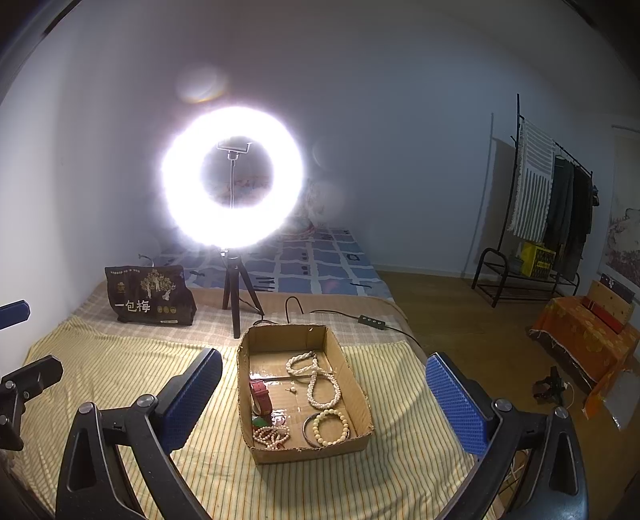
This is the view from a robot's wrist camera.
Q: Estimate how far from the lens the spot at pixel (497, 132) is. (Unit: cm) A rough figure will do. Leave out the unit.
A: 149
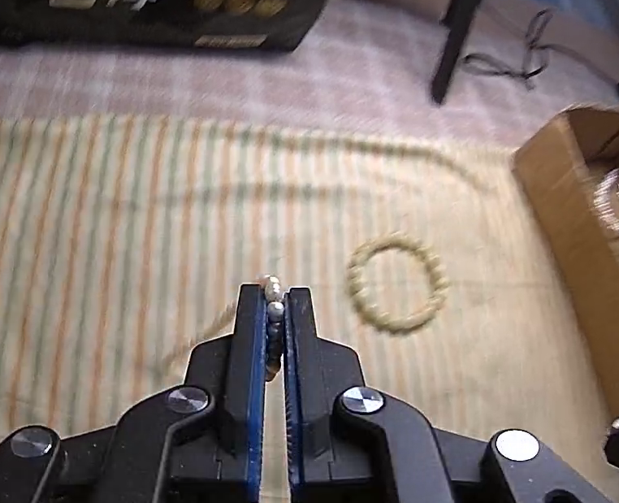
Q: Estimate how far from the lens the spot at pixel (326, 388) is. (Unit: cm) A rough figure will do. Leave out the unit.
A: 9
